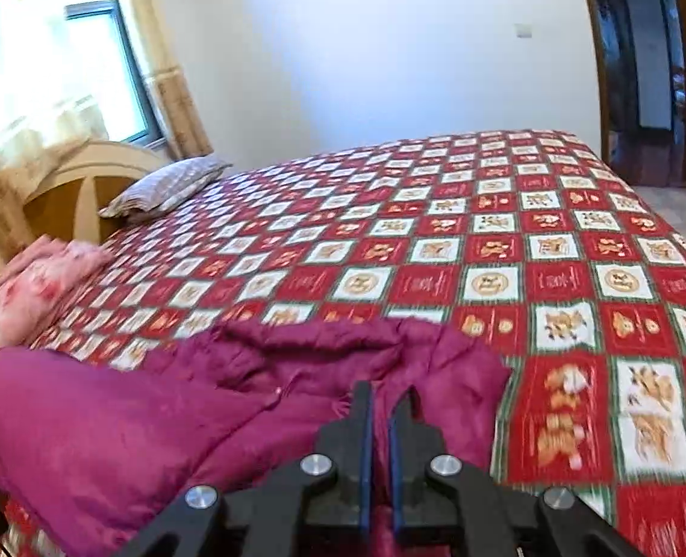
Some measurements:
Could you estimate how far the point at (76,179) is from the camera, in cm? A rough figure will do. Write numbers in words.
One hundred thirty-three centimetres
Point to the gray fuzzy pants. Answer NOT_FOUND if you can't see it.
NOT_FOUND
Are the camera and the point at (607,504) separated by more than 10 centimetres?
Yes
